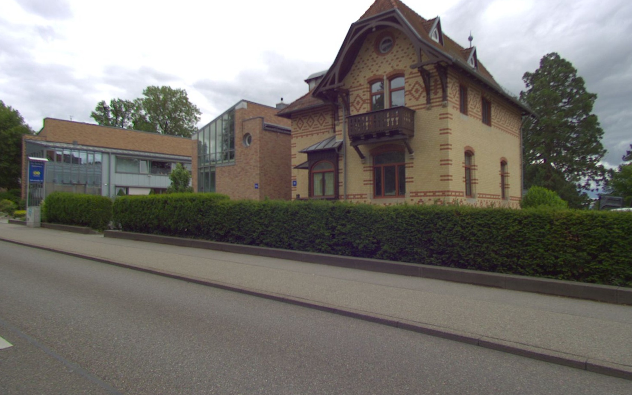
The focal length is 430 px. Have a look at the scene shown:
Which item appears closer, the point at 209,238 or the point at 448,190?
the point at 209,238

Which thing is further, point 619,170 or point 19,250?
point 619,170

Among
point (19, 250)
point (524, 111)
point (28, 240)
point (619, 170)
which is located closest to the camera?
point (19, 250)

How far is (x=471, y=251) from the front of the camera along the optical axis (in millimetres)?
8315

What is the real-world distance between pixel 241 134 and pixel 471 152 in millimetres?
14790

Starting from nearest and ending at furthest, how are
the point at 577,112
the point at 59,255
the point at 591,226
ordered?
the point at 591,226
the point at 59,255
the point at 577,112

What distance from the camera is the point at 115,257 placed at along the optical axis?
37.1 feet

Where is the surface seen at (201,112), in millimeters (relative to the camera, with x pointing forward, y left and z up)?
(72828, 19781, 14330)

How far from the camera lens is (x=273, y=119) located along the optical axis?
3016 centimetres

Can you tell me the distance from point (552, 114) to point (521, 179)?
33.3m

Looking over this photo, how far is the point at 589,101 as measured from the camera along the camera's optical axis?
2020 inches

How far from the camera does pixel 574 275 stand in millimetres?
7392

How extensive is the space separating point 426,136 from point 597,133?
4396 centimetres

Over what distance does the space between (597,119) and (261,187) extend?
45254 mm

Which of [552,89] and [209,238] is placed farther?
[552,89]

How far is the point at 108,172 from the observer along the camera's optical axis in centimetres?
4210

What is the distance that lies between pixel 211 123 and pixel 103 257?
20.2m

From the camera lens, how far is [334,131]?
23.2 meters

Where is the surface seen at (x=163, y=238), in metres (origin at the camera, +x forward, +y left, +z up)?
(14.34, 5.17, -1.36)

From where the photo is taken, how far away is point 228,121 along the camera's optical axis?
95.0 ft

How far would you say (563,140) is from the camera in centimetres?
5361

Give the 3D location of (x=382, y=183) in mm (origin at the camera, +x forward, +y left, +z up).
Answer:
(19764, -3074, 652)

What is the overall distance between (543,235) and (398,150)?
12.0 metres
